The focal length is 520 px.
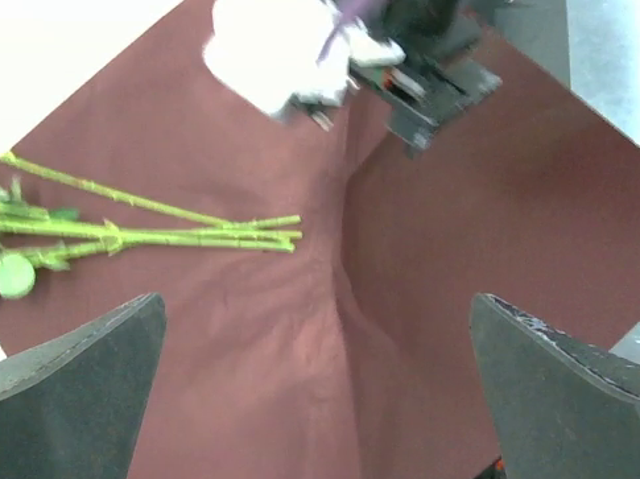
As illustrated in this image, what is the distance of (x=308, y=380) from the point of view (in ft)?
1.588

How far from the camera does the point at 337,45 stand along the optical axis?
20.0cm

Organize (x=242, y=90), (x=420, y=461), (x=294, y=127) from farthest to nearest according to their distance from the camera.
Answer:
(x=294, y=127) → (x=420, y=461) → (x=242, y=90)

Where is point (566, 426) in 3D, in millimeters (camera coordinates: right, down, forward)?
(44, 33, 91)

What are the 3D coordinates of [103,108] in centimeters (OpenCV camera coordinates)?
(-22.0, -13.3, 52.6)

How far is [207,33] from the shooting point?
1.720 feet

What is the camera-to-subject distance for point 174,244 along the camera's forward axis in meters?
0.506

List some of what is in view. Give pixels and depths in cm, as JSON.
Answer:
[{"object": "stems", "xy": [161, 234], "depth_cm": 50.6}]

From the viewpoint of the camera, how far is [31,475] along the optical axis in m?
0.081

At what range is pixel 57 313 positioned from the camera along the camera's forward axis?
507mm

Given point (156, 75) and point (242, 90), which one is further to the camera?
point (156, 75)

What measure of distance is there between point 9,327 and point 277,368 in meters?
0.271

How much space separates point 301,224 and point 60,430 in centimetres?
41.2

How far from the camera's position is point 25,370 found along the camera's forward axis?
0.088 m

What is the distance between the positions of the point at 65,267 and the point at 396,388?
1.109 feet

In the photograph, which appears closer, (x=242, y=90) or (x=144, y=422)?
(x=242, y=90)

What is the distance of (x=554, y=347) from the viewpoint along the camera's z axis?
10.0cm

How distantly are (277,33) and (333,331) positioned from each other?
13.02 inches
